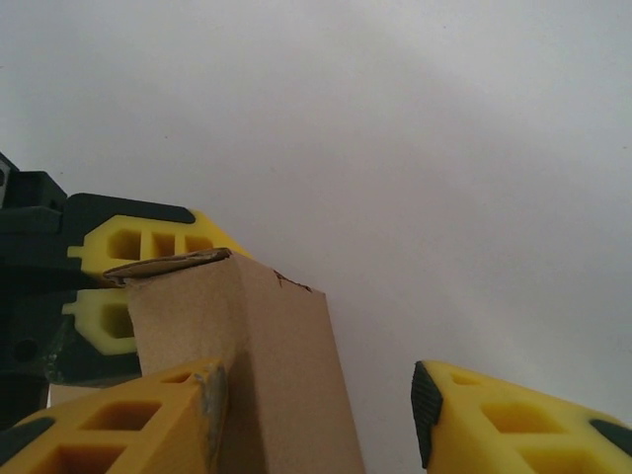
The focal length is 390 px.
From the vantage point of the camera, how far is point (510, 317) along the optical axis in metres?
0.17

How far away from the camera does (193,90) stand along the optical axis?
0.26 m

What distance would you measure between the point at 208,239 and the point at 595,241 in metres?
0.16

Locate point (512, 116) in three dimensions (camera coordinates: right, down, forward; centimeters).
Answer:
(9.3, -5.8, 18.4)

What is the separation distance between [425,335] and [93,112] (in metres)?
0.29

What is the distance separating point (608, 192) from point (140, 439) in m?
0.19

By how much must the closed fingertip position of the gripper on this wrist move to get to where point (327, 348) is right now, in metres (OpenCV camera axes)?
(0.003, 0.012, 0.072)

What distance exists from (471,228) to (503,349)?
2.14 inches

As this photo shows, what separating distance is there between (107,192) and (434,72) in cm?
22.7

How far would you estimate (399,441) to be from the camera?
16.9 centimetres

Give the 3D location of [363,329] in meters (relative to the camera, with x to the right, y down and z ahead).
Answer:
(0.022, 0.045, 0.185)

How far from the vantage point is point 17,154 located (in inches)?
12.48

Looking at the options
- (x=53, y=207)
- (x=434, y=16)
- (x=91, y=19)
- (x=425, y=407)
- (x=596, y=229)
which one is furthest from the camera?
(x=91, y=19)

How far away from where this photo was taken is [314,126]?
221 millimetres

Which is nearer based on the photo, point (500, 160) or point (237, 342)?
point (237, 342)

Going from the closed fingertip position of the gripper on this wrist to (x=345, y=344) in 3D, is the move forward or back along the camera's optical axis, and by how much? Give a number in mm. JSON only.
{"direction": "forward", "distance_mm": 92}

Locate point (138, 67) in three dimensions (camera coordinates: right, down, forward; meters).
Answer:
(-0.135, -0.127, 0.288)

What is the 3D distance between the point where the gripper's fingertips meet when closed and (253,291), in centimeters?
2.9

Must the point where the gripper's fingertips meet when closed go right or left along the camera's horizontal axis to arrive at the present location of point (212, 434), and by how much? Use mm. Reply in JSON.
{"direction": "left", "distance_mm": 24}

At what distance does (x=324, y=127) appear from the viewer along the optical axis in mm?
219

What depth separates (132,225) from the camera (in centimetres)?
12.1

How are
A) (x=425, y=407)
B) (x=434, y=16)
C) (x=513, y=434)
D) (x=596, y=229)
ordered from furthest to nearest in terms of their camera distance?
(x=434, y=16) → (x=596, y=229) → (x=425, y=407) → (x=513, y=434)

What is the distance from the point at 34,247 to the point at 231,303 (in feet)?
0.21

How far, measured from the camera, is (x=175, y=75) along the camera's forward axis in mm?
272

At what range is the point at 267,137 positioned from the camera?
231 millimetres

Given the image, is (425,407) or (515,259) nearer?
(425,407)

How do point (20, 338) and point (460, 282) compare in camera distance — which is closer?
point (20, 338)
